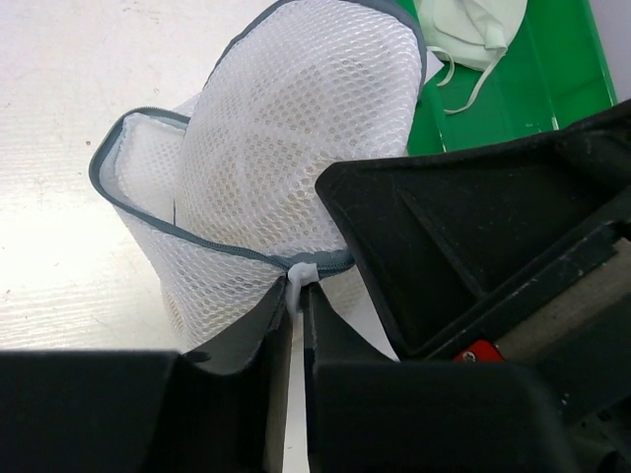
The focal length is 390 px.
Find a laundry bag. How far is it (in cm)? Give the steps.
Location: (314, 89)
Opposite edges: (145, 253), (417, 97)
Span in pixels = sqrt((417 - 145)^2 + (253 - 97)^2) = 314 px
Actual span: about 13.5 cm
Depth = focal length * actual span / span in pixels = 390 * 13.5 / 314 = 16.8 cm
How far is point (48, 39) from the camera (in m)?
0.27
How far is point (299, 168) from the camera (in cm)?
14.9
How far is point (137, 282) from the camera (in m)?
0.27
